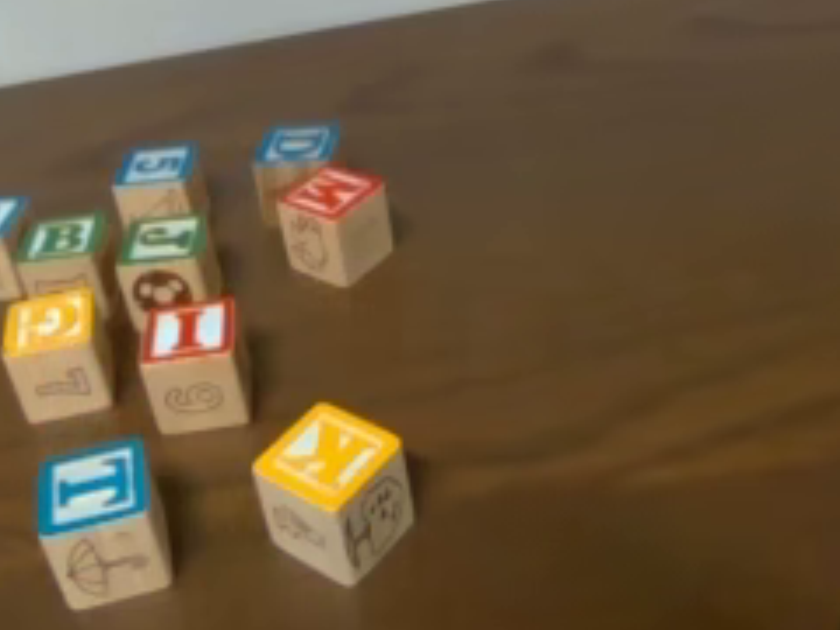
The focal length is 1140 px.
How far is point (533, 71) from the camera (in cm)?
52.7
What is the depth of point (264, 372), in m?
0.383
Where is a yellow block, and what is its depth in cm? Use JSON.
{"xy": [337, 449], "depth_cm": 30.2}
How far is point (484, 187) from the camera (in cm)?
45.4
